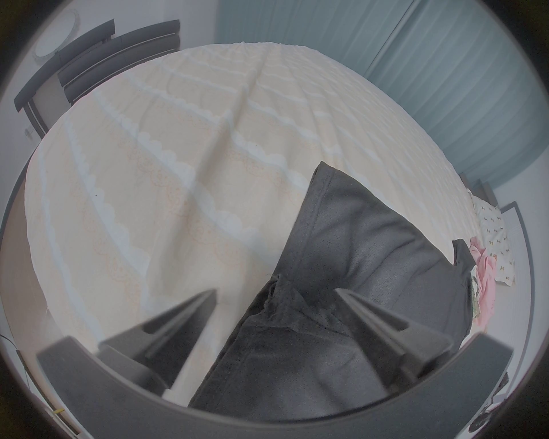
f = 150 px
The nearer to the camera, of point x=371, y=169 and point x=242, y=154, is point x=242, y=154.
The nearer to the camera, of point x=369, y=246 and point x=254, y=108, is point x=369, y=246.
The nearer to the camera, of point x=141, y=264 and point x=329, y=221, is point x=141, y=264.
Point x=141, y=264 and point x=369, y=246 sit about 0.200 m from each other.
